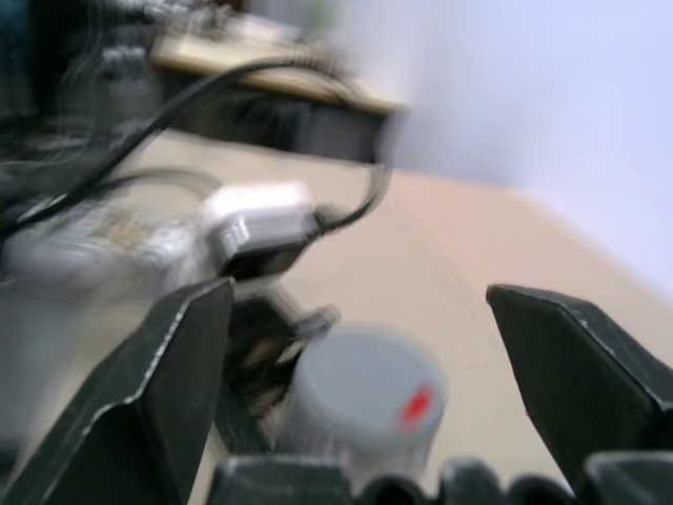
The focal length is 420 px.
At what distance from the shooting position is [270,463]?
0.053 metres

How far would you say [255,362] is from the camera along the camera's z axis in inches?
7.86

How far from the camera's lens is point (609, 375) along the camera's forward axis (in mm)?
63

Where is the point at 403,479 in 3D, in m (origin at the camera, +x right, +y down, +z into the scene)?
(0.010, 0.031, 0.056)

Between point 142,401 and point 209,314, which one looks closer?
point 142,401

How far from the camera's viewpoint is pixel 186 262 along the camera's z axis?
220 millimetres

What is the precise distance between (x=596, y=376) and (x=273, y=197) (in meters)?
0.142

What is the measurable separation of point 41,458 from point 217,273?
0.139 m

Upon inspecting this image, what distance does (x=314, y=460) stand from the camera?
0.054 meters

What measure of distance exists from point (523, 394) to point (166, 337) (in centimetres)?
7.2

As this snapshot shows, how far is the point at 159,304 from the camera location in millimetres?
77

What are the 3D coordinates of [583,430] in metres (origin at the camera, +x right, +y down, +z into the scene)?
(0.042, 0.030, 0.069)

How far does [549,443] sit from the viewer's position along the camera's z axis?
7.9 cm

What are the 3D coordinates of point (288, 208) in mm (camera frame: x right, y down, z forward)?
(-18, -19, 178)

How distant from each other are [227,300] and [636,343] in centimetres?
8.0

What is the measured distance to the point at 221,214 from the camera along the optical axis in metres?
0.178

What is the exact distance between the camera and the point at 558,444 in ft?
0.247

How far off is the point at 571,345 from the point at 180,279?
0.223 meters
